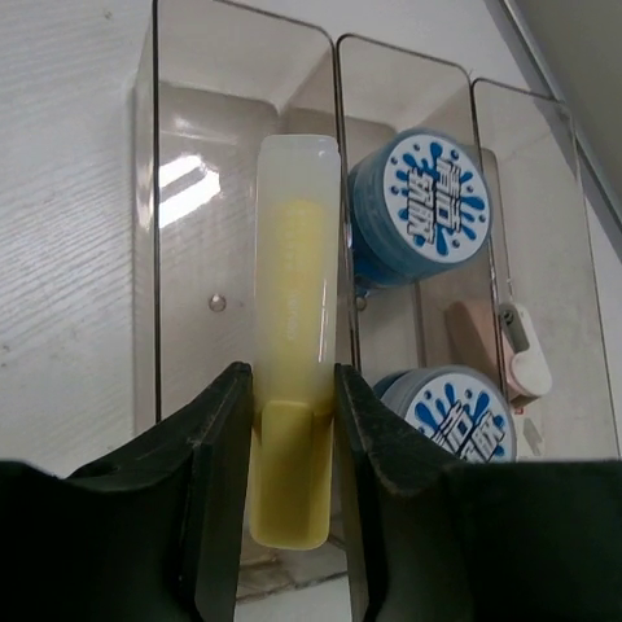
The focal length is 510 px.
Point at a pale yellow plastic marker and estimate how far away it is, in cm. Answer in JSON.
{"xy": [298, 175], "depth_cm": 13.9}
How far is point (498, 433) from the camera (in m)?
0.22
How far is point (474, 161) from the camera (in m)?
0.23
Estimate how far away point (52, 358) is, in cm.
21.1
